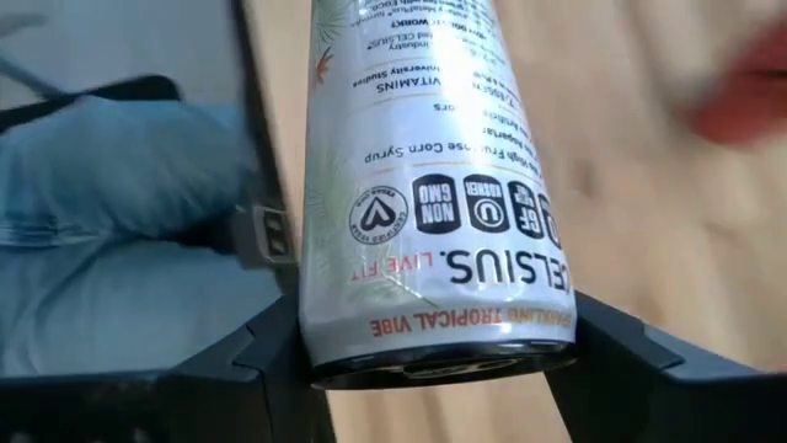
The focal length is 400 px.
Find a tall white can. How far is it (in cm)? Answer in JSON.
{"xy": [438, 307], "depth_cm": 6.6}
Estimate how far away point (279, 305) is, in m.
0.083
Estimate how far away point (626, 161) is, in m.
0.317
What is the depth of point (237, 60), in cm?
39.1
